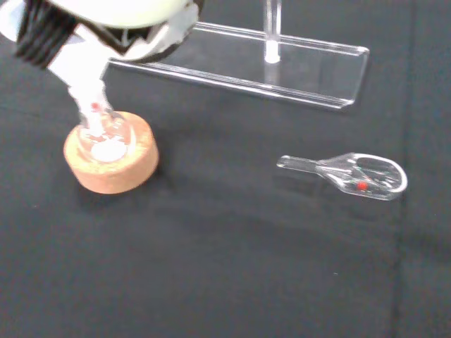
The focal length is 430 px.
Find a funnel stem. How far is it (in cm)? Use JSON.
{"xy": [90, 105], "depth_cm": 34.9}
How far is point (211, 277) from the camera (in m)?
0.332
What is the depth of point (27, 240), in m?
0.365
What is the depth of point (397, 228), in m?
0.349
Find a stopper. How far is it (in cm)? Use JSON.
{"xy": [359, 177], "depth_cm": 37.0}
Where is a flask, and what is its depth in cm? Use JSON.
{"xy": [108, 144], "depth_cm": 37.8}
